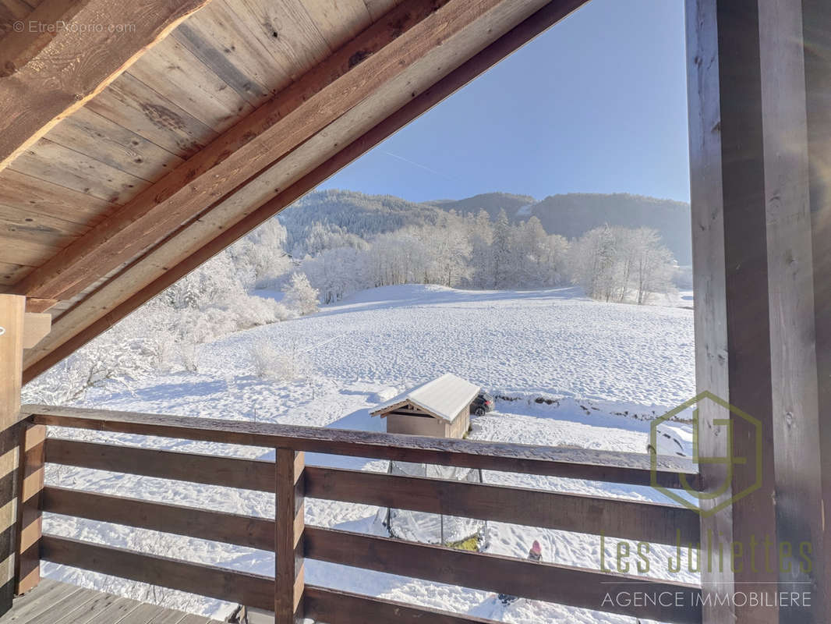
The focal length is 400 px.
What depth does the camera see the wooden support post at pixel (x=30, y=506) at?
Somewhere near 2.104 m.
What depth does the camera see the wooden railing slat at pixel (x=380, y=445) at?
Somewhere near 1.646 m.
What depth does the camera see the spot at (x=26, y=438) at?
Somewhere near 2.120 m.
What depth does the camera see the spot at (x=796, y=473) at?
Somewhere near 1.188 m.
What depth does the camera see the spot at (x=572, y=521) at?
Somewhere near 1.484 m.
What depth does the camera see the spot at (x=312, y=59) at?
Somewhere near 1.586 m.
